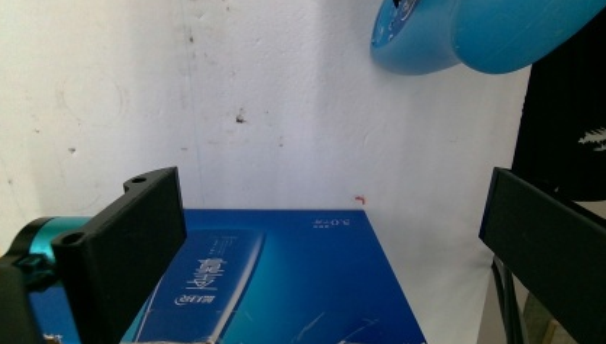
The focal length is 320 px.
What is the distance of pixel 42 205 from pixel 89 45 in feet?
0.524

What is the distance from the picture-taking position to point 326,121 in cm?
28.4

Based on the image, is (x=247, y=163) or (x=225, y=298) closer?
(x=225, y=298)

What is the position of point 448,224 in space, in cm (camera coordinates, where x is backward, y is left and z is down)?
(-31.8, -14.8, 5.3)

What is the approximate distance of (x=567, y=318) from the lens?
0.232 feet

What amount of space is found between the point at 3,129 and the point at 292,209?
0.877 ft

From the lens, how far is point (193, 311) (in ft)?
0.559

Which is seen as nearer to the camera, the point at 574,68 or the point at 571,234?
the point at 571,234

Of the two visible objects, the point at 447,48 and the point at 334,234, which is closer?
the point at 447,48

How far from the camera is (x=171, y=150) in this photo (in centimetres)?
28.8

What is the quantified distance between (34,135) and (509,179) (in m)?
0.358

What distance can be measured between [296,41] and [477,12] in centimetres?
17.0

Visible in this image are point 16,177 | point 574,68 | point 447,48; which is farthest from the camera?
point 574,68

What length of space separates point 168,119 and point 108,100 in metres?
0.054

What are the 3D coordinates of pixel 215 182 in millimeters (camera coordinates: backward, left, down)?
(-297, 83, 10)

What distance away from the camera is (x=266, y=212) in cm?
29.9

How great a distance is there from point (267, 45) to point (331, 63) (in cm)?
5.6

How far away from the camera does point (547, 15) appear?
10.7cm

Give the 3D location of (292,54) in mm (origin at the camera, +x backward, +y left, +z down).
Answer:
(-267, 9, -100)

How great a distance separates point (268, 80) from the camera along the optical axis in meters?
0.272

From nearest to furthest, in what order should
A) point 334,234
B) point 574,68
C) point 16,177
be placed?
point 334,234
point 16,177
point 574,68

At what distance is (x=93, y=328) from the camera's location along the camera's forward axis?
2.53 inches

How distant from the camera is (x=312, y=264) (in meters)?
0.217
